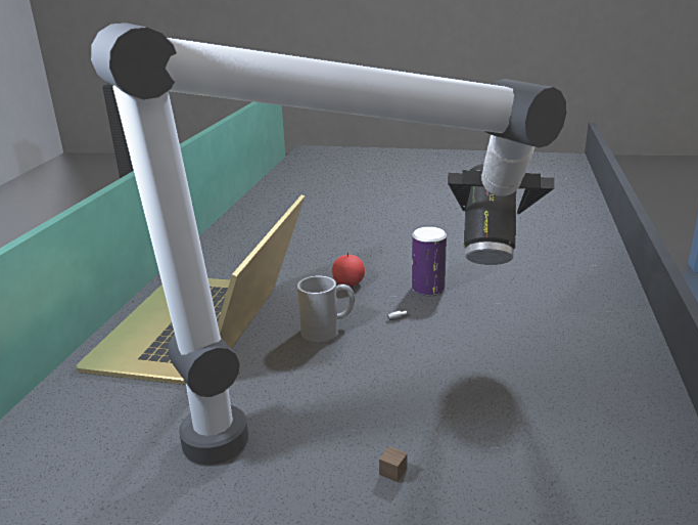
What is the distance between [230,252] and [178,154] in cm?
78.2

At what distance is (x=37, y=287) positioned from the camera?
1086mm

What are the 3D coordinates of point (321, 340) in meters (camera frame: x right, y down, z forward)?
(-0.048, 0.135, 1.108)

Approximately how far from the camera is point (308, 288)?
112.9 cm

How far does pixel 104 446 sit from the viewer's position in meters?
0.89

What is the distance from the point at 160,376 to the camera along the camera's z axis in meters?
1.01

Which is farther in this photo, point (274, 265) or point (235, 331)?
point (274, 265)

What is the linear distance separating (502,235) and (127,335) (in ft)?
2.19

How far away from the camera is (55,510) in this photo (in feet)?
2.58

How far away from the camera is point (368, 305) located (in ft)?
4.00

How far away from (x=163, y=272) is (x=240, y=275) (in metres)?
0.18

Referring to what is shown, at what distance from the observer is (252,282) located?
104.0 centimetres

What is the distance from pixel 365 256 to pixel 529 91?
75.4 centimetres

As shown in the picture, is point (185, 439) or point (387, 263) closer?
point (185, 439)

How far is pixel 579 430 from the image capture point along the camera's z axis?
0.88 meters

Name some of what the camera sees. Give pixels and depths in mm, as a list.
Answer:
- mug [321, 307]: 1081 mm
- cube [392, 464]: 800 mm
- jar [490, 226]: 993 mm
- can [428, 261]: 1210 mm

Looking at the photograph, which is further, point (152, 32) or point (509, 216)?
point (509, 216)

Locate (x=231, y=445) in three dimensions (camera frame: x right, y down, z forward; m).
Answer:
(-0.155, 0.241, 0.845)
